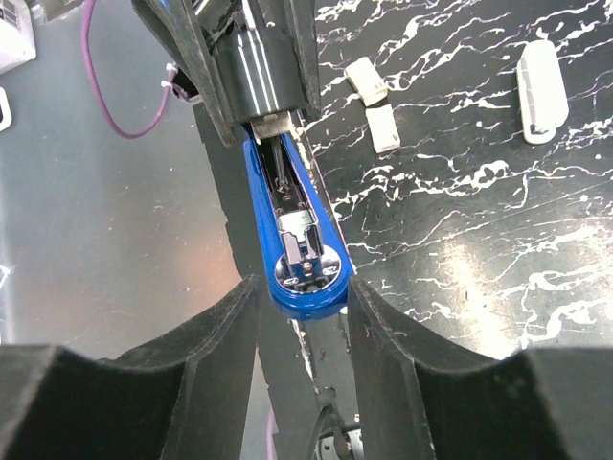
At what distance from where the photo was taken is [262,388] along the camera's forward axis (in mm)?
438

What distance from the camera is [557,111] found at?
0.373 metres

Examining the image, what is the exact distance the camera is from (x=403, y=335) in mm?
87

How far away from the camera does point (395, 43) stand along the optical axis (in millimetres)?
484

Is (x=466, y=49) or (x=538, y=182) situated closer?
(x=538, y=182)

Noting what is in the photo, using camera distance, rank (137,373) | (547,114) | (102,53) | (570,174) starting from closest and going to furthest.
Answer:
(137,373), (547,114), (570,174), (102,53)

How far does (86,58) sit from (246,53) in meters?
0.645

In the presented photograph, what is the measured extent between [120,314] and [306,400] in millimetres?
276

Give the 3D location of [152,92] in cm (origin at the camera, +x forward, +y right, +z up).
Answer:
(56.7, -23.4, 21.4)

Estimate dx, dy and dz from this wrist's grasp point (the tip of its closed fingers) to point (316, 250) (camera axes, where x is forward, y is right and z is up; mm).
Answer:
(1, 5, 13)

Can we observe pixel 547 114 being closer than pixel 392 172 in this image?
Yes

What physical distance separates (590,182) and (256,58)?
1.409 ft

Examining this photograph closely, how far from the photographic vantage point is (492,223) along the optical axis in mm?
412

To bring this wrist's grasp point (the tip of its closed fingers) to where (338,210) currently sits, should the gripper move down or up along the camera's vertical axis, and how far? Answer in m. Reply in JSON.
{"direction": "up", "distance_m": 0.048}

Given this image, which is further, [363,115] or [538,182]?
[363,115]

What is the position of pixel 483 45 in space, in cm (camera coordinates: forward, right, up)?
(45.5, 21.6, 23.0)

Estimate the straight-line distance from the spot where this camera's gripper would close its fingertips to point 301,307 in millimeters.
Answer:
10

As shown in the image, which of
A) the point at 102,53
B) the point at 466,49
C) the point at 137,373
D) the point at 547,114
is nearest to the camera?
the point at 137,373

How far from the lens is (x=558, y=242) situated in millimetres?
392

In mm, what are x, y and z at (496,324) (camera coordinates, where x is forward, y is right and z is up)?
(391, 199, -95)

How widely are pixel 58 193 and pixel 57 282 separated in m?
0.139

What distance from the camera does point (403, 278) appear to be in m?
0.423

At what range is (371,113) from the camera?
456mm

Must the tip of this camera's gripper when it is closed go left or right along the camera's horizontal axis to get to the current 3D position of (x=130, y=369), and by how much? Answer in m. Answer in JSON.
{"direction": "left", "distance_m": 0.018}

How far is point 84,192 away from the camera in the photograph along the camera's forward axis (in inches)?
22.13

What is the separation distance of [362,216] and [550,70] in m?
0.247

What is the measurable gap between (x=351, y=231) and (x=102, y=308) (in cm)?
35.8
